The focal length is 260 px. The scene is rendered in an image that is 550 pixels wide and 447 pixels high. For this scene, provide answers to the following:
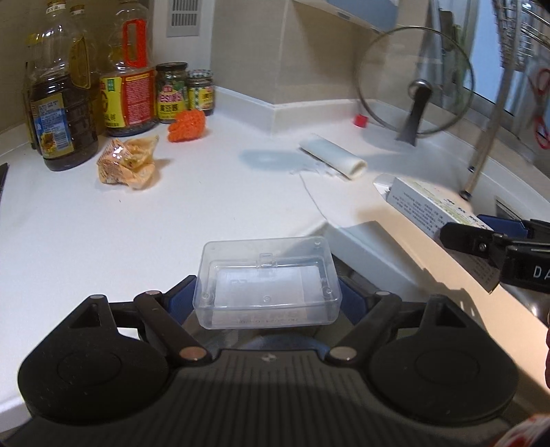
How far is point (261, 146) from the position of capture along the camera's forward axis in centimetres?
42.2

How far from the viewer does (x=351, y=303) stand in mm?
115

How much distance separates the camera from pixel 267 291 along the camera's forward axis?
0.440 feet

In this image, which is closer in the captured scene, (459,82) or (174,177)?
(174,177)

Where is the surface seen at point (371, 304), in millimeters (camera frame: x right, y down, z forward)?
(44, 37, 99)

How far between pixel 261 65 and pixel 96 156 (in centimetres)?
33.7

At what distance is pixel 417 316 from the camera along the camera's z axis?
0.084 metres

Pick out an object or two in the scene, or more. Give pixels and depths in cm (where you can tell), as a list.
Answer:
- red cap (360,120): 60.2 cm
- white paper roll (332,156): 37.9 cm
- white counter (206,206): 28.6 cm
- crumpled orange wrapper (129,162): 28.1 cm
- clear plastic box (268,284)
- glass pot lid (416,83)

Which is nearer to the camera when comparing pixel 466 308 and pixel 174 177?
pixel 466 308

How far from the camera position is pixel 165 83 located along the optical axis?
423mm

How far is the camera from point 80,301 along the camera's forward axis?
168 millimetres

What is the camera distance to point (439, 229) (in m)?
0.160

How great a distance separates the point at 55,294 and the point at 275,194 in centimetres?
27.3

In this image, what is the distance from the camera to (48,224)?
0.228 metres

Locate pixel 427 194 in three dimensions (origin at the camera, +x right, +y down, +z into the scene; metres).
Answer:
(0.130, -0.019, 0.180)

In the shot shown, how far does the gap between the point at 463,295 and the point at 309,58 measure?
1.546 feet

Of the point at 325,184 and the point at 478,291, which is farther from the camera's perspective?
the point at 325,184

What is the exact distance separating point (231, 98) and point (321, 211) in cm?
34.6
